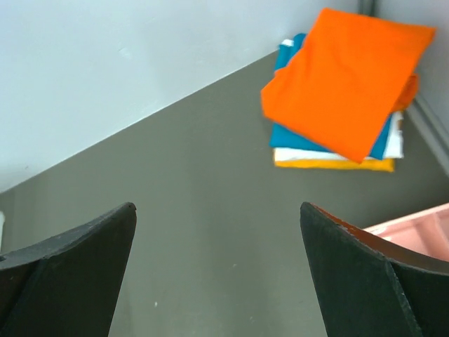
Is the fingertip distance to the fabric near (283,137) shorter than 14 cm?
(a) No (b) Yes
a
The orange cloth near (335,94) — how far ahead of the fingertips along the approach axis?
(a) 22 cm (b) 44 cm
a
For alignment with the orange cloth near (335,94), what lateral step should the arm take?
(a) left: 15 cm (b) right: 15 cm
b
